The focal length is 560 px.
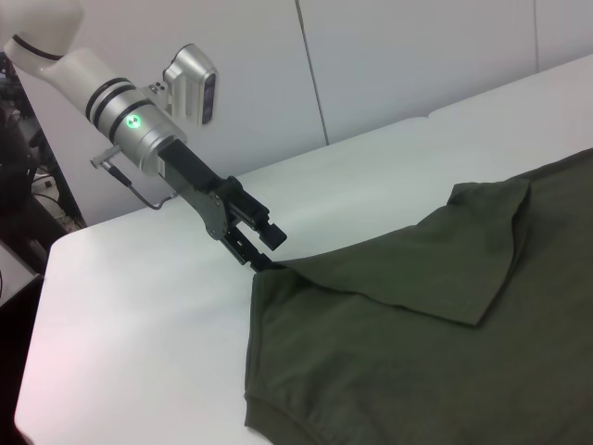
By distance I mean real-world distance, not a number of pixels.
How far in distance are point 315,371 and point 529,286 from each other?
0.190 m

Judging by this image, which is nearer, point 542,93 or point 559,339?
point 559,339

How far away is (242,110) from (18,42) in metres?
0.396

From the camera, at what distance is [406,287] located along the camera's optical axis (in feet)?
1.648

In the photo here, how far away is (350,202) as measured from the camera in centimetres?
69.7

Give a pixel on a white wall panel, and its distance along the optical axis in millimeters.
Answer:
[417, 56], 906 millimeters

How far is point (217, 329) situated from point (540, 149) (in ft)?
1.480

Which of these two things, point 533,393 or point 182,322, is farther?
point 182,322

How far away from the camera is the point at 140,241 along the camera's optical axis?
2.448 ft

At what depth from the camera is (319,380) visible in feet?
1.396

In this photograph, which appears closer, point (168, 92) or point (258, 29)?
point (168, 92)

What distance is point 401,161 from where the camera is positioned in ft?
2.536

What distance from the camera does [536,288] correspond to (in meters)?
0.461

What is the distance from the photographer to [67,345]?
0.563 meters

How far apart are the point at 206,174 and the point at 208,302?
145mm

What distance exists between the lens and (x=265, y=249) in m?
0.642

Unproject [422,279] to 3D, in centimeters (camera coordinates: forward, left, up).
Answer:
(50.7, -11.0, -5.0)

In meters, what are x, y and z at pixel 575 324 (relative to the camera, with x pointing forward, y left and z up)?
(0.414, -0.200, -0.074)
